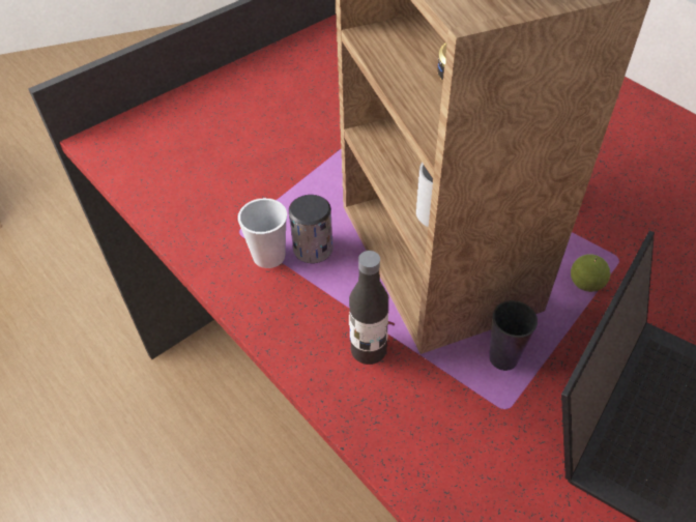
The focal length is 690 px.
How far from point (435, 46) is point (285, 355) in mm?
537

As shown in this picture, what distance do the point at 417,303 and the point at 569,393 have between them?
37.1 centimetres

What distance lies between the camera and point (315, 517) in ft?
5.984

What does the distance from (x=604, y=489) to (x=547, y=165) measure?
1.529ft

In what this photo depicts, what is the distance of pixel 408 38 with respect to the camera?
40.05 inches

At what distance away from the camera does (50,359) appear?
215.4cm

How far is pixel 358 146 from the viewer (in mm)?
1151

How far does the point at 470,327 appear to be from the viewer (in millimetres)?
1126

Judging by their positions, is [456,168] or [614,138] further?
[614,138]

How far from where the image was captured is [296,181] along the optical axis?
139.7 centimetres

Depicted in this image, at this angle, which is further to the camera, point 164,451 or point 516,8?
point 164,451

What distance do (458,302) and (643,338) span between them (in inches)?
13.11

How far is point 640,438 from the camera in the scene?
3.324ft

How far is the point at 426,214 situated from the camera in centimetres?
101.6

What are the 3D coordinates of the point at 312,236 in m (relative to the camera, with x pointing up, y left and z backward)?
(0.042, 0.061, -1.198)

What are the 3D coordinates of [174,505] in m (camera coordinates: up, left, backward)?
(-0.651, 0.460, -1.853)

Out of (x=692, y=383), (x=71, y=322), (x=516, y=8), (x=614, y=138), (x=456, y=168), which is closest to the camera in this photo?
(x=516, y=8)
